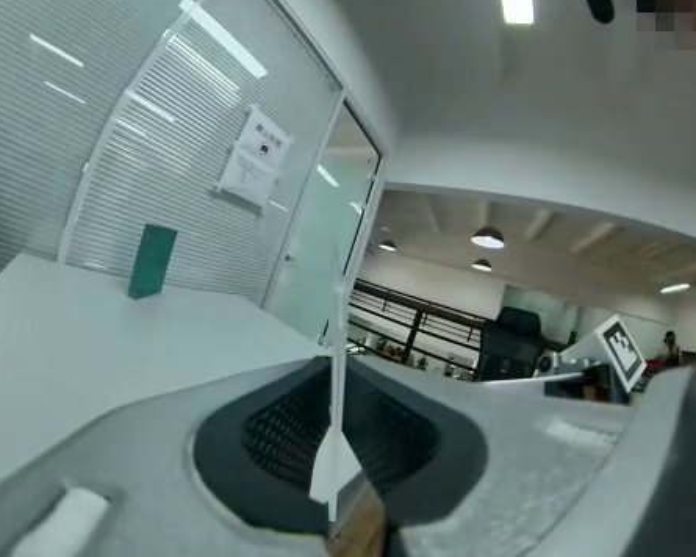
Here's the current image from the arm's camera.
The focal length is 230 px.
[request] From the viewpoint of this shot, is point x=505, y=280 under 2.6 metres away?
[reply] No.
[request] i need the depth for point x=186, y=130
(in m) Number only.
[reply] 0.761
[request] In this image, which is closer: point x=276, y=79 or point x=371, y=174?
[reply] point x=276, y=79
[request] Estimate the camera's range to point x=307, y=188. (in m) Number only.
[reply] 1.483
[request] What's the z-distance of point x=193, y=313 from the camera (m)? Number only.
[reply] 0.759
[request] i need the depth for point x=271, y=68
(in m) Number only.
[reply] 0.944
